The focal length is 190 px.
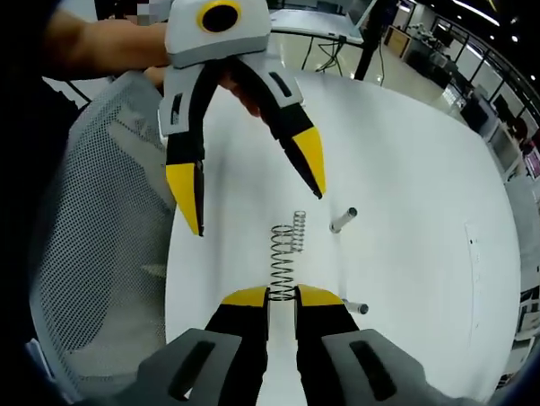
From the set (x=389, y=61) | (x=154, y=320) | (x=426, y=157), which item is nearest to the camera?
(x=154, y=320)

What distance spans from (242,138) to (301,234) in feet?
0.60

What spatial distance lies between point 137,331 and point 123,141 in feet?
0.85

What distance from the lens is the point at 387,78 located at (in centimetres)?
204.3

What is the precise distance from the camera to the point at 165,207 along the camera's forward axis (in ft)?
0.93

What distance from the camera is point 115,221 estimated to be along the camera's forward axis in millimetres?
185

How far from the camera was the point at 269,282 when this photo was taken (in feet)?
0.70

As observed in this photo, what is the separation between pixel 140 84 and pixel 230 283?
11.97 inches

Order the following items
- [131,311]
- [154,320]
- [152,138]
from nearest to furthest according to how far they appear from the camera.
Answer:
[131,311] < [154,320] < [152,138]

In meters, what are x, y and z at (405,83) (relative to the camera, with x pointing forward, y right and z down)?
(2.126, 2.262, -2.047)

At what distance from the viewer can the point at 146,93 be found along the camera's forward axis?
20.6cm

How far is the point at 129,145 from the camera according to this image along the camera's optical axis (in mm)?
204

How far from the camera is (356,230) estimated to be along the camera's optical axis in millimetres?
244

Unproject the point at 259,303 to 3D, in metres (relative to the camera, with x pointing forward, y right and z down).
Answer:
(0.087, -0.006, 0.051)

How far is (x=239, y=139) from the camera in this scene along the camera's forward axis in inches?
11.96

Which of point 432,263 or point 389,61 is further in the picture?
point 389,61

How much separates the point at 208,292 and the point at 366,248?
21.4cm

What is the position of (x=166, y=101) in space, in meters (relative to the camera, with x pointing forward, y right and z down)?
(0.106, -0.073, -0.072)

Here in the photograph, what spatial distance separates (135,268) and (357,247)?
310mm

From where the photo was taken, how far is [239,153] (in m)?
0.29

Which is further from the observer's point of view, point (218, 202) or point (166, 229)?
point (166, 229)

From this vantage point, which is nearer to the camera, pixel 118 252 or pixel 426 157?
pixel 118 252

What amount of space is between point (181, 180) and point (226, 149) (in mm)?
197
